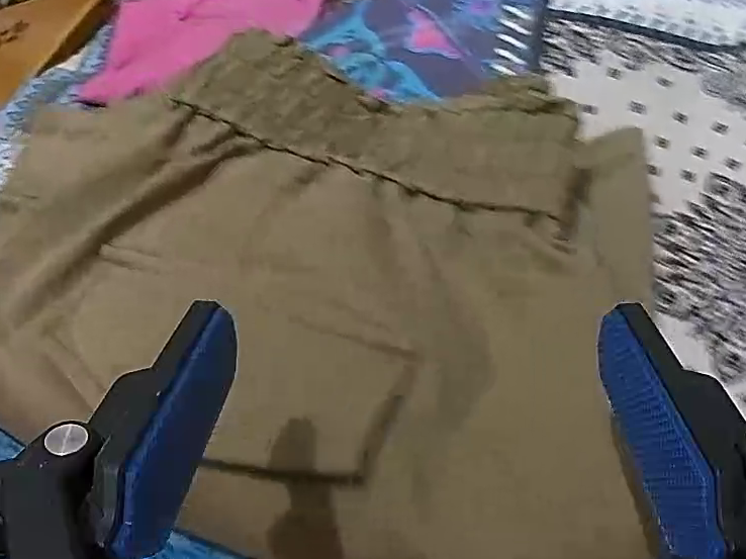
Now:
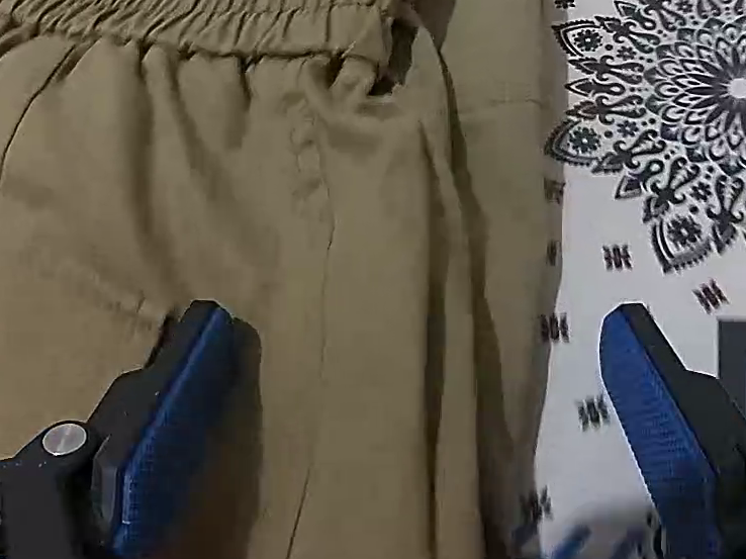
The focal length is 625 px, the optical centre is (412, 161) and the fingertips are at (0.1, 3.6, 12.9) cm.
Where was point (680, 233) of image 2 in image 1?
[729, 360]
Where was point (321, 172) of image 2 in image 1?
[526, 290]
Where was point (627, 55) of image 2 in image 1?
[695, 242]
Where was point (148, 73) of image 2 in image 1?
[384, 201]
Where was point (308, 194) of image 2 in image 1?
[516, 305]
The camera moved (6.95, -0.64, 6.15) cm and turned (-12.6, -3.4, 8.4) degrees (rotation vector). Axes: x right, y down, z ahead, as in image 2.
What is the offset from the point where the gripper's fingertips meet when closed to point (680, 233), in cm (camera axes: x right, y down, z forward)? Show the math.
Match in image 1: (729, 360)
Lens distortion: too large to triangulate
Estimated depth ≈ 13.5 cm
Right of the camera ≈ 6.2 cm
Down from the camera ≈ 1.7 cm
From the fingertips = (right, down, depth) - fingertips = (6.2, 1.7, 13.5) - (0.1, 3.6, 12.9) = (6.1, -1.9, 0.6) cm
If I closed now, would that point be between the fingertips? no
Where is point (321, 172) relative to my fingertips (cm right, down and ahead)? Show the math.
Match in image 1: (526, 290)
Lens distortion: small
Without the rotation = (526, 290) rotated by (12.6, 3.4, -8.4) degrees = (570, 131)
Shift in x = 570 - 321 = 249 px
Pixels from centre = 570 - 412 = 158 px
Depth = (focal length · move right - pixels from centre · move ahead) / shift = (625 · 6.95 - 158 · 6.15) / 249 = (4343.75 - 971.7) / 249 = 3372.05 / 249 = 13.5 cm
Right of the camera = (x - centre x) · depth / focal length = (321 - 412) · 13.5 / 625 = -2.0 cm
Down from the camera = (y - centre y) · depth / focal length = (172 - 161) · 13.5 / 625 = 0.2 cm
From the fingertips = (right, down, depth) - fingertips = (-2.0, 0.2, 13.5) - (0.1, 3.6, 12.9) = (-2.1, -3.4, 0.6) cm
If I closed now, would that point be between the fingertips? no
